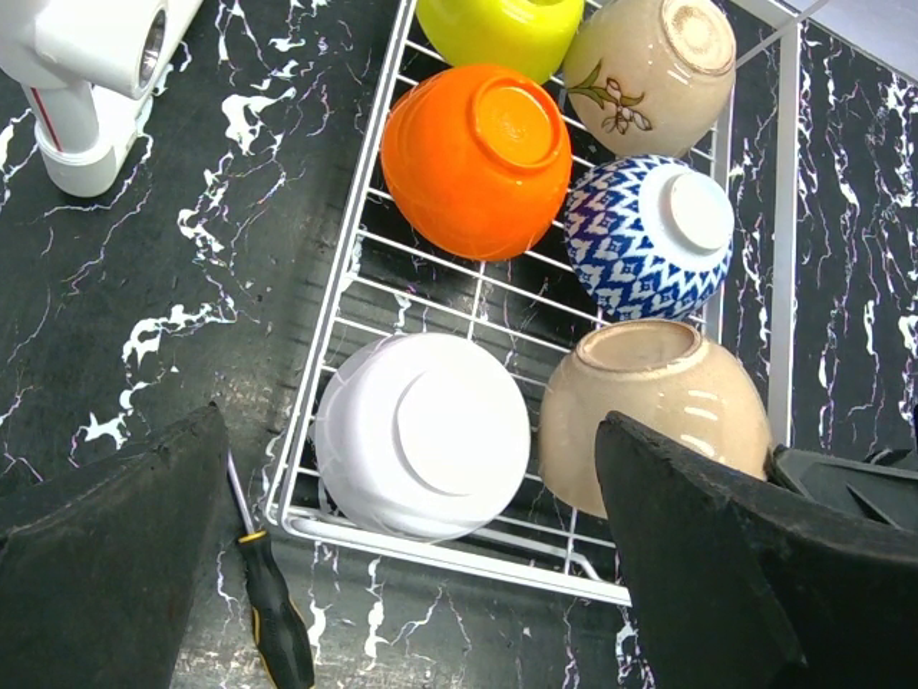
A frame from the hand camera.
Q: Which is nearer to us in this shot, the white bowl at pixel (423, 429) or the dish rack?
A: Looks like the white bowl.
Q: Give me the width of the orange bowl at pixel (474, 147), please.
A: Roughly 3.9 inches.
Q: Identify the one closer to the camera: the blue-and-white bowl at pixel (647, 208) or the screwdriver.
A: That would be the screwdriver.
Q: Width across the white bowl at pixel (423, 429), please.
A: Roughly 4.0 inches.
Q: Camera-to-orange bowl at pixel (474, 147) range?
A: Its depth is about 12.4 inches.
